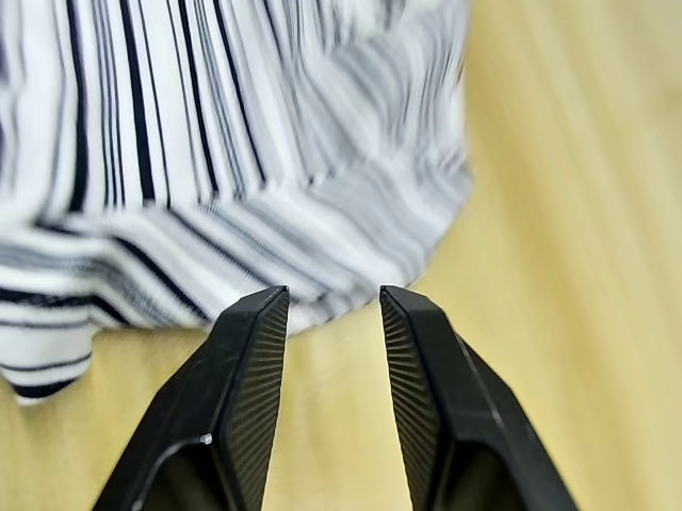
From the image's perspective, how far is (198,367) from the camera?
0.061 metres

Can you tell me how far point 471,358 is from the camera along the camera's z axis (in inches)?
2.47

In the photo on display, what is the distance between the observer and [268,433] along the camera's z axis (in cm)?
7.4

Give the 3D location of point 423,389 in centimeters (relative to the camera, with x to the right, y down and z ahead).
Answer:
(1.5, 2.1, 6.0)

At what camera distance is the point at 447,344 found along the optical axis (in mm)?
65

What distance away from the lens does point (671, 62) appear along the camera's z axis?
1.239 ft

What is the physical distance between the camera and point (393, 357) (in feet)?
0.268

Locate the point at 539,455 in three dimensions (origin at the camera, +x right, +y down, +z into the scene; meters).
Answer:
(0.032, 0.029, 0.052)

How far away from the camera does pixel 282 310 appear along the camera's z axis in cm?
9.7

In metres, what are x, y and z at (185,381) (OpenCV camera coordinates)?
(-0.028, 0.020, 0.059)

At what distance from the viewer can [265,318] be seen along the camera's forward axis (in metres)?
0.075

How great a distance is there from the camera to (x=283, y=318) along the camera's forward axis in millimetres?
100
